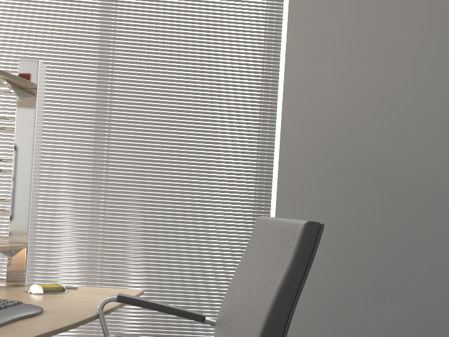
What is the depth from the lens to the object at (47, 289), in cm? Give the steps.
Opposite edges: (28, 290), (66, 287)
Real size parallel to the image plane ≈ 13.2 cm
Apparent size = √((66 − 28)² + (290 − 287)²) = 38 px
Focal length ≈ 550 px
Distance from the camera = focal length × real size ÷ apparent size = 550 × 13.2 ÷ 38 = 191.1 cm
